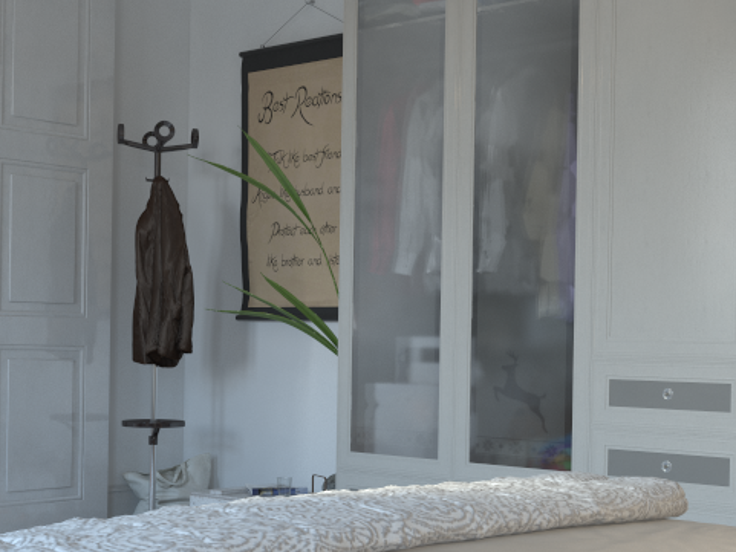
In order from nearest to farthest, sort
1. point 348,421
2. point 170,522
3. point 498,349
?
point 170,522, point 348,421, point 498,349

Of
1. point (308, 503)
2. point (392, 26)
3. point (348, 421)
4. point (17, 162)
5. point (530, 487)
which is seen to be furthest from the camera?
point (392, 26)

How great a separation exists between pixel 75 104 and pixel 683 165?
2803mm

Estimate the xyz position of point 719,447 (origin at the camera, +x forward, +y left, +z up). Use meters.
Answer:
(3.47, -0.90, -0.44)

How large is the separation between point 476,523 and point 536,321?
4597 mm

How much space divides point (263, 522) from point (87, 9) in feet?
14.4

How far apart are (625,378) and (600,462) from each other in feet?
0.80

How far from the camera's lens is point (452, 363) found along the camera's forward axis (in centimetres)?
406

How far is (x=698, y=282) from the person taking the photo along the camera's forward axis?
3536 mm

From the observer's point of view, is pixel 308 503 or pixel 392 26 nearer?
pixel 308 503

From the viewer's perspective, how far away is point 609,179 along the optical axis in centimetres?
373

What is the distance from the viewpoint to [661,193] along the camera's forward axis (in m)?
3.62

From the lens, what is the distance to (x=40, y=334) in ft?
17.6

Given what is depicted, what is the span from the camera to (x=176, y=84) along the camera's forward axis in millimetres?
6009

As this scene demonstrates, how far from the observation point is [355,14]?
14.4ft

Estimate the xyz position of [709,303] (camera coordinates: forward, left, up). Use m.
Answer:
(3.51, -0.88, -0.07)

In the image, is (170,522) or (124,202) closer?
(170,522)

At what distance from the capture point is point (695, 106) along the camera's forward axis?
357cm

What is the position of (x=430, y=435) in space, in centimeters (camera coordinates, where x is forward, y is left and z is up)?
(648, -30, -76)

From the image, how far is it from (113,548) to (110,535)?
0.08 m

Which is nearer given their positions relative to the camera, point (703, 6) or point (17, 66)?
point (703, 6)

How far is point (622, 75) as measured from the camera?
12.2 feet

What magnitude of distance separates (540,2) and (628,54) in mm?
3208
